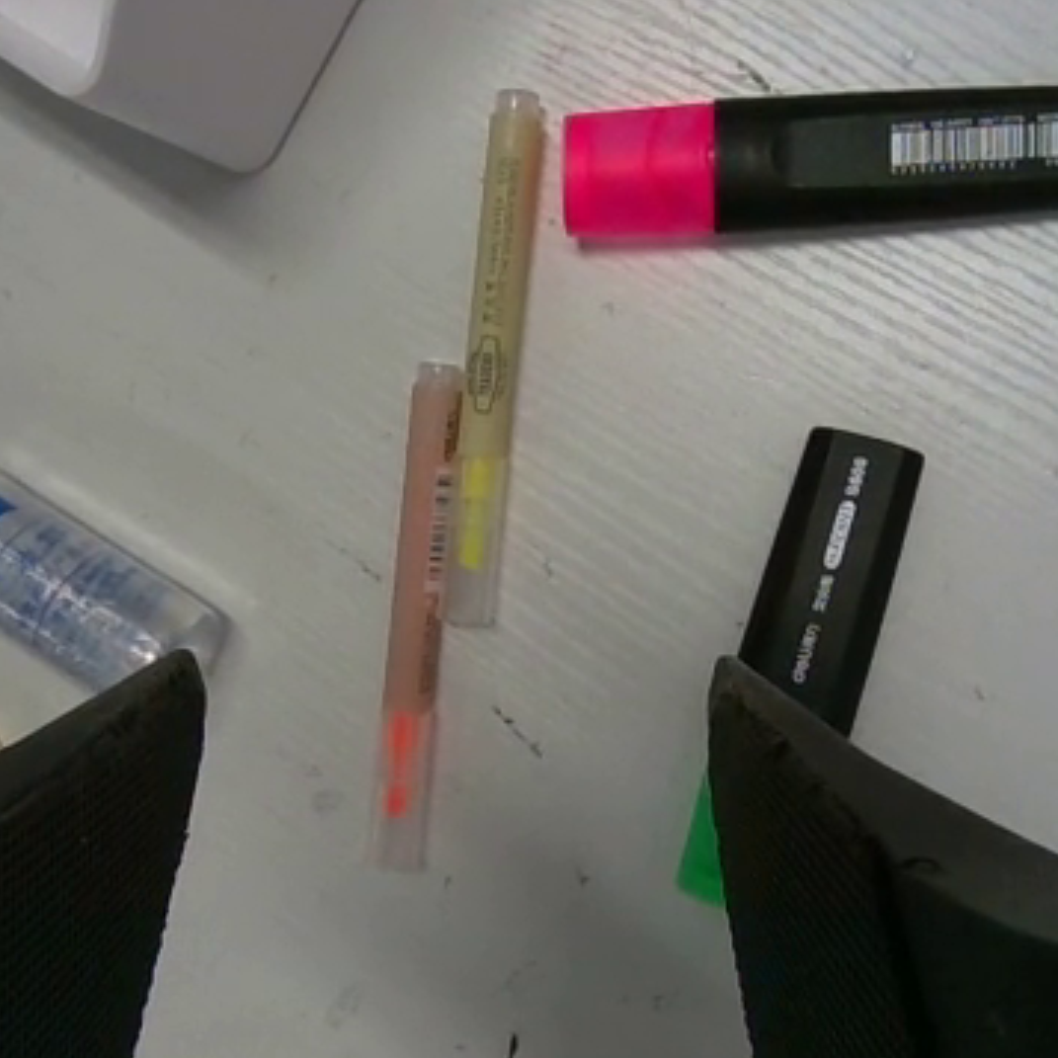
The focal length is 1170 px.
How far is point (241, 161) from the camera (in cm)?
26.9
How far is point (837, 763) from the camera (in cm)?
11.0
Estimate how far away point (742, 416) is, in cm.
25.4
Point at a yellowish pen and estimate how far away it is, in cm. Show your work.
Pixel: (517, 134)
Opposite edges: (466, 627), (521, 90)
Apparent size = √((521 − 466)² + (627 − 90)²) = 540 px
Physical size ≈ 12.1 cm
Depth = focal length × physical size ÷ apparent size = 1170 × 12.1 ÷ 540 = 26.2 cm
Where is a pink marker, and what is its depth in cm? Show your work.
Pixel: (727, 164)
Opposite edges: (824, 95), (833, 225)
Apparent size = √((833 − 824)² + (225 − 95)²) = 130 px
Physical size ≈ 2.6 cm
Depth = focal length × physical size ÷ apparent size = 1170 × 2.6 ÷ 130 = 23.4 cm
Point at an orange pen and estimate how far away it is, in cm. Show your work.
Pixel: (404, 763)
Opposite edges: (396, 870), (438, 365)
Apparent size = √((438 − 396)² + (870 − 365)²) = 507 px
Physical size ≈ 12.1 cm
Depth = focal length × physical size ÷ apparent size = 1170 × 12.1 ÷ 507 = 27.9 cm
